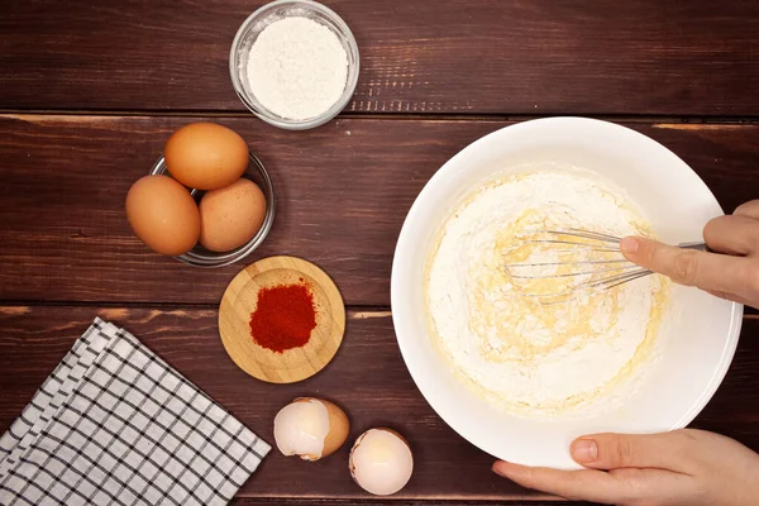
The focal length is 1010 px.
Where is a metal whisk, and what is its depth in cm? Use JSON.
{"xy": [578, 270], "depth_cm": 73.9}
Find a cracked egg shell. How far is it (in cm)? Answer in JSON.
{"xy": [310, 428], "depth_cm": 73.2}
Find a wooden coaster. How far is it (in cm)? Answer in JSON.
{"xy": [247, 304], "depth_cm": 76.4}
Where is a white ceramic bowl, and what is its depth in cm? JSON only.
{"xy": [672, 222], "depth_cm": 71.5}
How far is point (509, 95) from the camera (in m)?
0.767
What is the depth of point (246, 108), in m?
0.767
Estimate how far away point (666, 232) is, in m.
0.724
